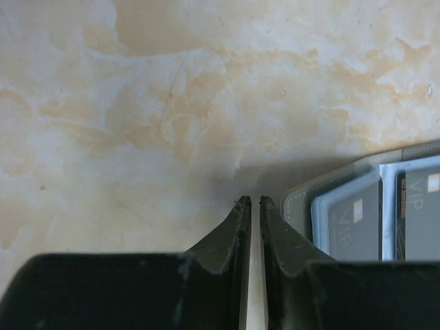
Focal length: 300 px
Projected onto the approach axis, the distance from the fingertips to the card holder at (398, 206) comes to 0.6in.
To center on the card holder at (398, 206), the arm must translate right.
